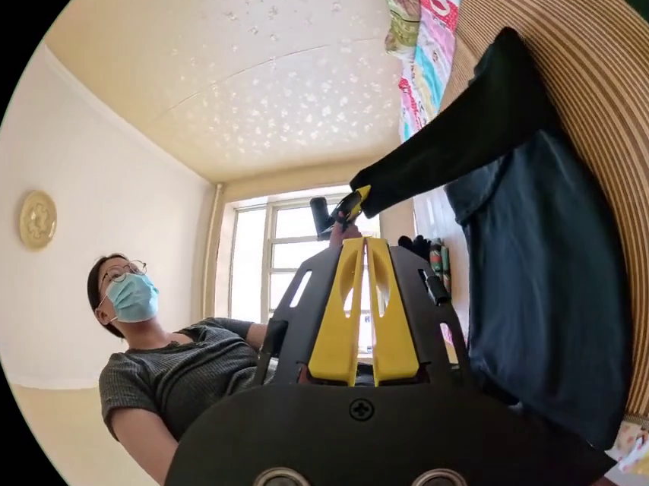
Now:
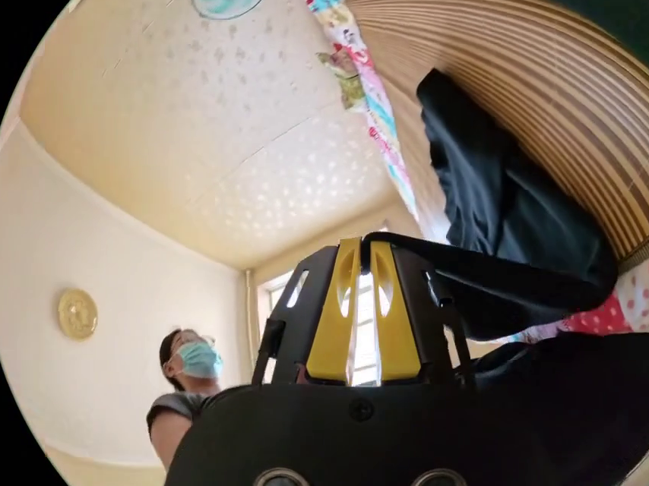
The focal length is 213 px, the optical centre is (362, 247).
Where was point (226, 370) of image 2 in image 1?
[175, 285]
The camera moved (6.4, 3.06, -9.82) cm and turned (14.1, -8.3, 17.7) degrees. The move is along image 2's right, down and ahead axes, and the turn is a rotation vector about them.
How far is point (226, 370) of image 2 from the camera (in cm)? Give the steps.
Same point in image 1: (175, 285)
Lens distortion: too large to triangulate
Estimated depth ~ 228.6 cm
